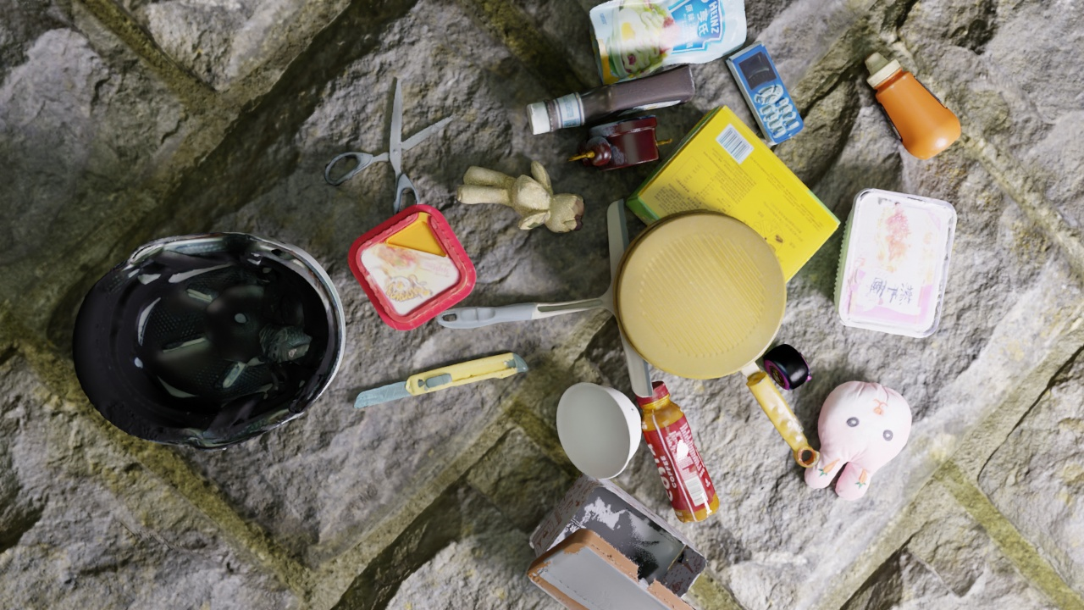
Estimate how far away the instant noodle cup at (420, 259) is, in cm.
88.8
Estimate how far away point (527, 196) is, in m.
0.90
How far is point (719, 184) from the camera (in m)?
0.92
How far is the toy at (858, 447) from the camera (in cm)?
100.0
